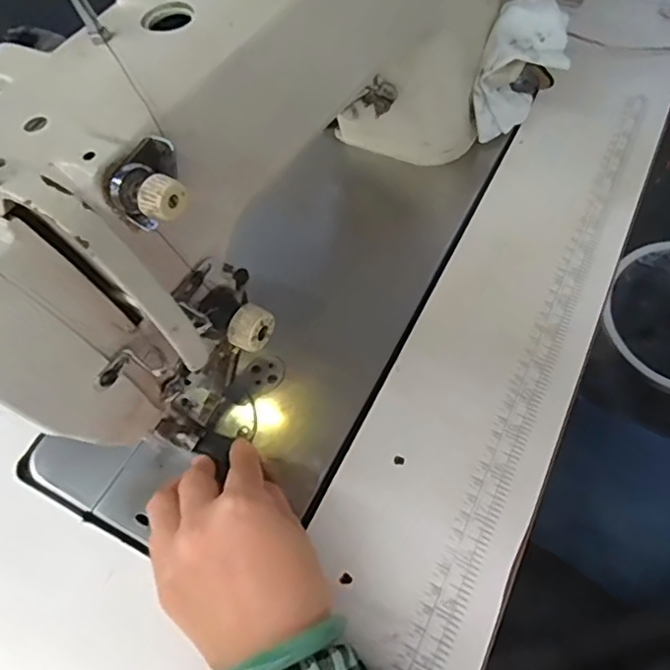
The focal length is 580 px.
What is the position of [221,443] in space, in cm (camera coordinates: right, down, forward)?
(-6.5, 6.2, 37.9)

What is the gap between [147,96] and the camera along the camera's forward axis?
0.708 feet

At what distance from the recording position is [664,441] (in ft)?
1.684

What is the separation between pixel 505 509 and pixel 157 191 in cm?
25.4

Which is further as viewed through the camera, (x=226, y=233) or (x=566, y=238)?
(x=566, y=238)

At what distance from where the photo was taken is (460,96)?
0.426 m

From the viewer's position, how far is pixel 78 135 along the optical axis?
20.9 centimetres

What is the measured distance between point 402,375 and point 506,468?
0.284 feet

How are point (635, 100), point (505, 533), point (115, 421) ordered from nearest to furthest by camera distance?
point (115, 421) < point (505, 533) < point (635, 100)

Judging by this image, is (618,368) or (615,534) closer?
(615,534)

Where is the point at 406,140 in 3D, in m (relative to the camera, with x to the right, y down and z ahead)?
(0.058, -0.157, 0.447)

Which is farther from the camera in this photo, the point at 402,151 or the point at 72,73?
the point at 402,151

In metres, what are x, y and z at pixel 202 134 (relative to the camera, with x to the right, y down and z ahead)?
(-0.052, -0.081, 0.235)

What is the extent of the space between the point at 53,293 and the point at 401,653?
24.1cm

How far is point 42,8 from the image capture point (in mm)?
2221

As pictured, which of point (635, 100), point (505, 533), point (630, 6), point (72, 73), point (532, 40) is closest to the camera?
point (72, 73)

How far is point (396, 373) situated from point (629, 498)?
0.251m

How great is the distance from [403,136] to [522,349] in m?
0.194

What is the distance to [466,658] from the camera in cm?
30.9

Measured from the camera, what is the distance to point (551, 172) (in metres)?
0.435

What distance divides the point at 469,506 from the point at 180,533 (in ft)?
0.501

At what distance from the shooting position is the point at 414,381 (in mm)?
382

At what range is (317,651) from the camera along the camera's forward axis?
0.279 meters
